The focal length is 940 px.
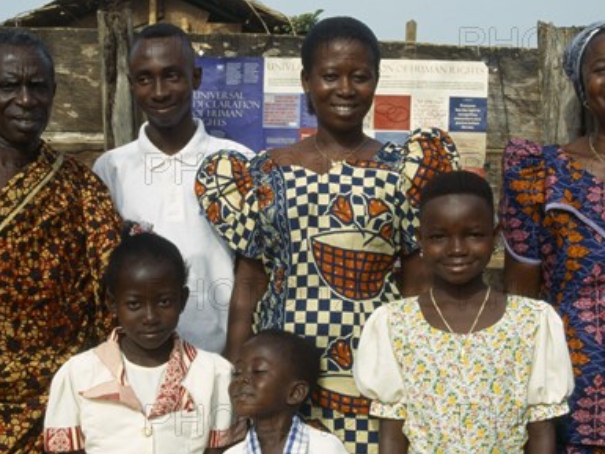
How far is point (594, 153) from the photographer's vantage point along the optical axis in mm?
2701

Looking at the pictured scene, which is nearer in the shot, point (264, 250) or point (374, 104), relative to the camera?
point (264, 250)

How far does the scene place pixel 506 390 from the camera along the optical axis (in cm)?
236

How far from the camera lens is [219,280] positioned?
9.98 ft

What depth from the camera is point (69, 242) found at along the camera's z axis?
2700 mm

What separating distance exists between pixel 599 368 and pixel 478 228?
51cm

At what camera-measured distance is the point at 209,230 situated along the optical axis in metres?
3.04

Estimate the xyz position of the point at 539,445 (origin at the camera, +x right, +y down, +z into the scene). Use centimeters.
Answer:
(59, 55, 238)

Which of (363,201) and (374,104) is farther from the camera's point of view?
(374,104)

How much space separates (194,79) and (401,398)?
1370 mm

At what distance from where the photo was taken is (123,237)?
2741 millimetres

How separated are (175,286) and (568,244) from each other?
42.3 inches

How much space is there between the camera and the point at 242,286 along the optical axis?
2777mm

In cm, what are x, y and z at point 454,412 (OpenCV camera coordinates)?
(38, 46, 236)

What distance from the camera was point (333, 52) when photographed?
2.61m

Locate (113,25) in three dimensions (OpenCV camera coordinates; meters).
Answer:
(-0.74, -0.79, 3.67)

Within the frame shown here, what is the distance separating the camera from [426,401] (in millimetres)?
2380

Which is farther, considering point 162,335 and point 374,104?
point 374,104

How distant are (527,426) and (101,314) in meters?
1.24

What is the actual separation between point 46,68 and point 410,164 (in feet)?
3.49

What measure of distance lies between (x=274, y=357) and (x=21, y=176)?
34.6 inches
